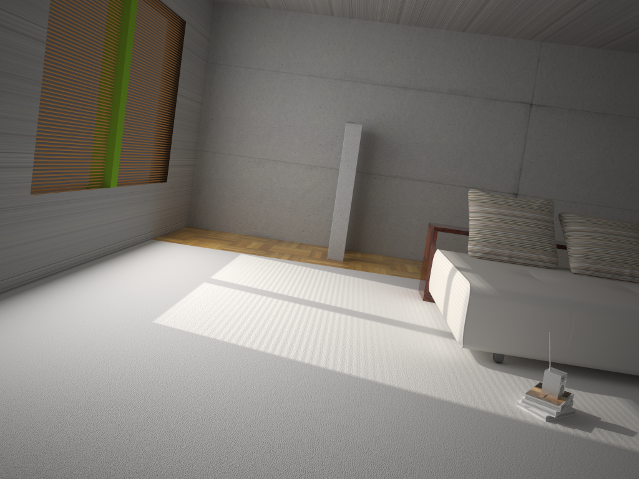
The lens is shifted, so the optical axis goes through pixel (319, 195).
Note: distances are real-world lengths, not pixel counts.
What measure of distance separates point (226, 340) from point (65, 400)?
1.15 metres

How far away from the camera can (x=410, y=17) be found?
23.1ft

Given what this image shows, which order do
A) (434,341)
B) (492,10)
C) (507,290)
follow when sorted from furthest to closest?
1. (492,10)
2. (434,341)
3. (507,290)

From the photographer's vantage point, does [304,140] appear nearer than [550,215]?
No

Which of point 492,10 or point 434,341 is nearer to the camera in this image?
point 434,341

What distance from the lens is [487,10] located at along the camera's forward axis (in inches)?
249

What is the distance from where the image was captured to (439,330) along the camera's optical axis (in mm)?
4318

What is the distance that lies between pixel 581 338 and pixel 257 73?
17.9ft

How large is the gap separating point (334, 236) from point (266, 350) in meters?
3.42

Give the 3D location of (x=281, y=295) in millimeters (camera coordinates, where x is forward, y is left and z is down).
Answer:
(4721, 323, 856)

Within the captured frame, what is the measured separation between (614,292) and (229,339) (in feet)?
9.30

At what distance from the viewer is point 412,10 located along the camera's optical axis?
674 centimetres

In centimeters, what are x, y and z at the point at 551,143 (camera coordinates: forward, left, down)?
(739, -312, -70)

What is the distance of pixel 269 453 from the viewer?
2220 millimetres

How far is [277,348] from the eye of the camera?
3.41 meters

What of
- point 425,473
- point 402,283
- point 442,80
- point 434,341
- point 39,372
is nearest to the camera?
point 425,473

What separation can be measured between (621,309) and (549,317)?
0.47 m

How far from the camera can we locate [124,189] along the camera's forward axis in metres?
5.49

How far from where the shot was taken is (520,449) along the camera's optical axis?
254 cm

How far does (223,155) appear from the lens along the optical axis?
7720mm

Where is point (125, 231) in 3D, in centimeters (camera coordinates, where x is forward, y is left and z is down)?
(567, 199, 37)

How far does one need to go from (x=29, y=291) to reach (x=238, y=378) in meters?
1.90

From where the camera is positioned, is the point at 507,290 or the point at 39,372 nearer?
the point at 39,372
